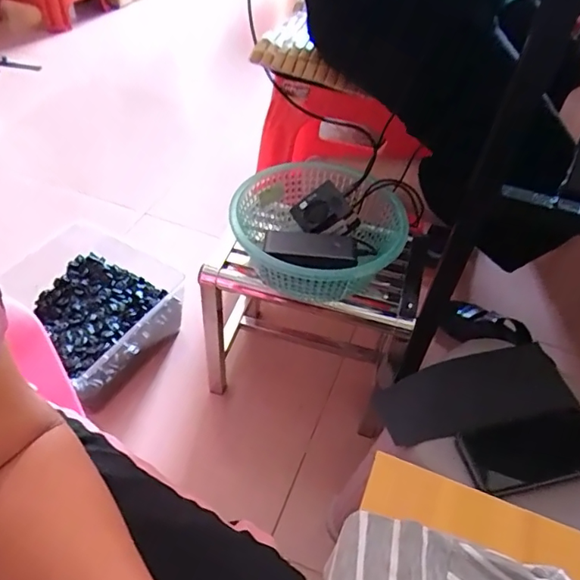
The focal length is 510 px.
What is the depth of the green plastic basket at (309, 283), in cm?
73.0
